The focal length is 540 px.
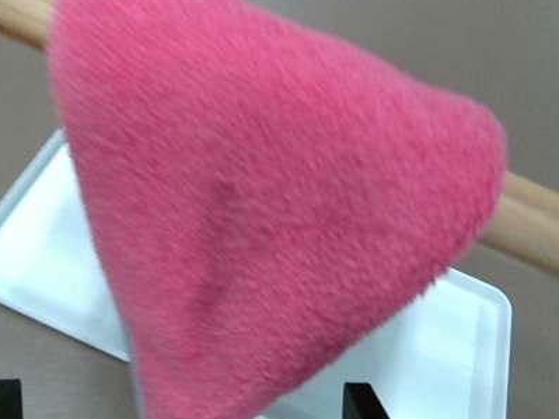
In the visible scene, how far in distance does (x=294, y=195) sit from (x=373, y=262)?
0.021m

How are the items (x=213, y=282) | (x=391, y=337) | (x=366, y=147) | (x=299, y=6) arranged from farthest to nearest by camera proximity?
(x=299, y=6)
(x=391, y=337)
(x=213, y=282)
(x=366, y=147)

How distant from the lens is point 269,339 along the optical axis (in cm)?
13.1

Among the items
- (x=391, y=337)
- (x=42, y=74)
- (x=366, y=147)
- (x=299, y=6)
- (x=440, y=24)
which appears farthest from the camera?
(x=440, y=24)

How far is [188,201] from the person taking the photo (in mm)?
126

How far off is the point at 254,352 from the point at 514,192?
0.072 metres

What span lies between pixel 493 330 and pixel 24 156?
0.243 m

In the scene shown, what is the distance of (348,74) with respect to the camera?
115mm

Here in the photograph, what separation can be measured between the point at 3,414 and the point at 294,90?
0.108 metres

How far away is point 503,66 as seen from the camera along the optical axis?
40.1cm

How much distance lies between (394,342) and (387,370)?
1.4 cm

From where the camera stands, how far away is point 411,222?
0.111 m

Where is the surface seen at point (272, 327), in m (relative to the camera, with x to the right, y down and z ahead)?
(-0.002, 0.027, 0.129)

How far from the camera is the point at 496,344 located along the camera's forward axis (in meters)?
0.272

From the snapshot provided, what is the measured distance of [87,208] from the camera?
13.8 centimetres

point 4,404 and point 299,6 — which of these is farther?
point 299,6

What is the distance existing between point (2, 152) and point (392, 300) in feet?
0.699

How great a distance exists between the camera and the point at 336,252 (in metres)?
0.117

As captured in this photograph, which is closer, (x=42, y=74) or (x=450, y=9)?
(x=42, y=74)

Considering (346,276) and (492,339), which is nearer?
(346,276)

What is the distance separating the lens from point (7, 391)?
13.6 centimetres

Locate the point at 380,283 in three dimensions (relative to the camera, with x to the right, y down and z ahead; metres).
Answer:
(0.020, 0.015, 0.115)

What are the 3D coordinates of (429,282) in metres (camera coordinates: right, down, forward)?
(0.030, 0.015, 0.115)
